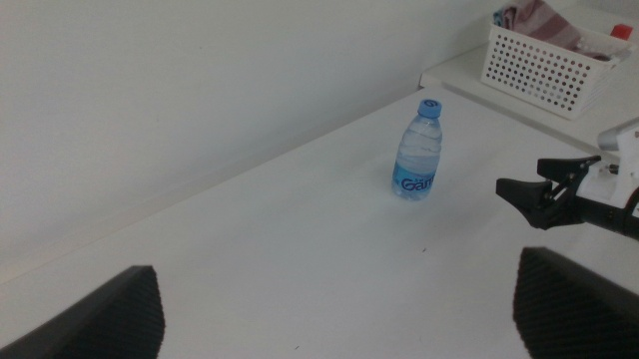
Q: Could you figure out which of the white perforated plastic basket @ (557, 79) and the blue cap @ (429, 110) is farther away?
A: the white perforated plastic basket
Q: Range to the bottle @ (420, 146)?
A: roughly 655 millimeters
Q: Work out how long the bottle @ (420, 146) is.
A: roughly 158 millimeters
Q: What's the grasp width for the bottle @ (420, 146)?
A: roughly 59 millimeters
